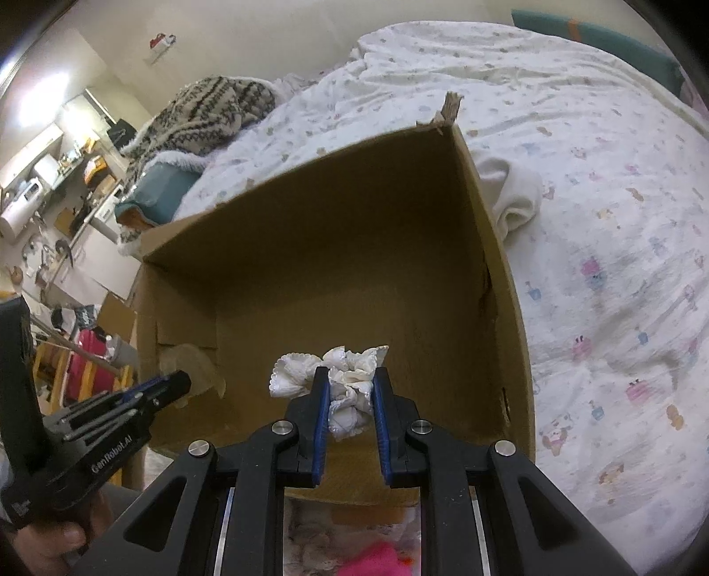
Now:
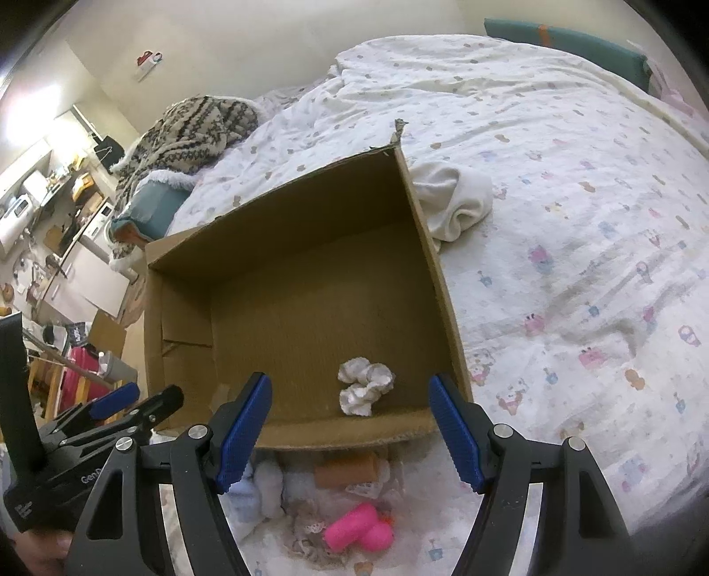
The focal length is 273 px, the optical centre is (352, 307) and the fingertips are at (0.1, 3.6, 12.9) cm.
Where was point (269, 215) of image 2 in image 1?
[287, 203]
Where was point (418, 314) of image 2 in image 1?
[460, 330]
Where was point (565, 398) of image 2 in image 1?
[610, 438]
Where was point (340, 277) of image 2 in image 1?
[368, 279]
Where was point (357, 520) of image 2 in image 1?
[375, 564]
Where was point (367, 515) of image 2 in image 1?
[387, 559]
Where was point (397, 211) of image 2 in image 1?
[439, 204]
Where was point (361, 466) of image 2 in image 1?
[385, 509]
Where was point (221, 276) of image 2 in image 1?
[228, 270]
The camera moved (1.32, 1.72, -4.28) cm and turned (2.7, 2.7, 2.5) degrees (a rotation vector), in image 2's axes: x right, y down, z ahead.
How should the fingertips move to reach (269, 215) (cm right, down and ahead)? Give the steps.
Same point in image 1: (287, 203)
Lens distortion: small
Without the rotation = (287, 203) rotated by (-2.7, -2.7, -2.5) degrees = (270, 219)
Shift in y = 219 - 215 = 4 px, too small to triangulate
Depth by eye: about 21.4 cm
Right of the camera: about -7.0 cm
Down from the camera: about -7.8 cm
Offset = (right, down, depth) - fingertips = (-7.0, -7.8, 21.4) - (0.1, 3.6, 12.9) = (-7.1, -11.4, 8.5) cm
Between the fingers? no
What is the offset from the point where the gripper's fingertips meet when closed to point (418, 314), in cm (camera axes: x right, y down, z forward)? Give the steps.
Same point in image 1: (460, 330)
Lens distortion: too large to triangulate
Depth by eye: about 23.6 cm
Right of the camera: about 5.9 cm
Down from the camera: about 0.6 cm
Offset = (right, down, depth) - fingertips = (5.9, 0.6, 23.6) - (0.1, 3.6, 12.9) = (5.8, -3.0, 10.7) cm
Between the fingers? no
